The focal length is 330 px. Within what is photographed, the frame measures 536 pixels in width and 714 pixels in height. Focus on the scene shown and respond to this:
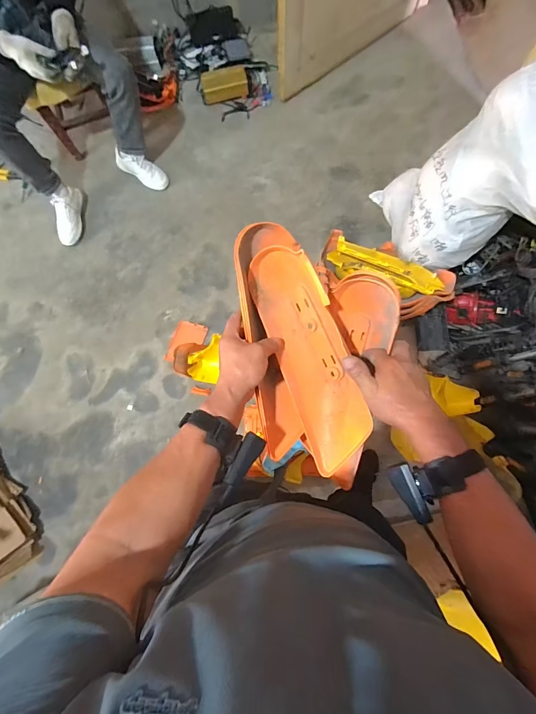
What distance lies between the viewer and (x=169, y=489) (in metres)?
0.34

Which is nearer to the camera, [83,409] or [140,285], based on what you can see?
[83,409]

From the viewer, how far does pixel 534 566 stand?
0.900 ft

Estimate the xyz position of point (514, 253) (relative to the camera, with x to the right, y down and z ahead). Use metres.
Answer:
(0.873, -0.367, 1.156)

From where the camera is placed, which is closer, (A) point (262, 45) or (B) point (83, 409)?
(B) point (83, 409)

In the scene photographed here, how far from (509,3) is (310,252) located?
60.30 inches

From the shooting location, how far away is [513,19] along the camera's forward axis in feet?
5.11

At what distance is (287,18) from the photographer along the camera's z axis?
119.8 centimetres

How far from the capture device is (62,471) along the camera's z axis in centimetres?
131.0

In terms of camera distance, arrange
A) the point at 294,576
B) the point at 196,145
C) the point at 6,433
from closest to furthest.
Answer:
the point at 294,576 < the point at 6,433 < the point at 196,145

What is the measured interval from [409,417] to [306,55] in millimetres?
1624

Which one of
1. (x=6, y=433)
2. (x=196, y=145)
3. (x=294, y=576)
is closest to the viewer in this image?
(x=294, y=576)

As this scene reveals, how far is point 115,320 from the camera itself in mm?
1357

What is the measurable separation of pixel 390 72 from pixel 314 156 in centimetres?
48.8

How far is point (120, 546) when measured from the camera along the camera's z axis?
0.963 feet

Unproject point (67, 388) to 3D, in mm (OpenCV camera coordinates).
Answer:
(-847, 132, 1380)

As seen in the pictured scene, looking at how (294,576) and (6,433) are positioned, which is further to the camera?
(6,433)

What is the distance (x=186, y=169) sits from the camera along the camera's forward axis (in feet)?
4.86

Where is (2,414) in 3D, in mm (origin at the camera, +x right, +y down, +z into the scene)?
(-1086, 236, 1334)

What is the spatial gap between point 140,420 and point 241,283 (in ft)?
3.51

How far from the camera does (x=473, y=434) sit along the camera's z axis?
1218 millimetres

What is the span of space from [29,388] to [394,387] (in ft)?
4.88

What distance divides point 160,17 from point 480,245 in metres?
1.67
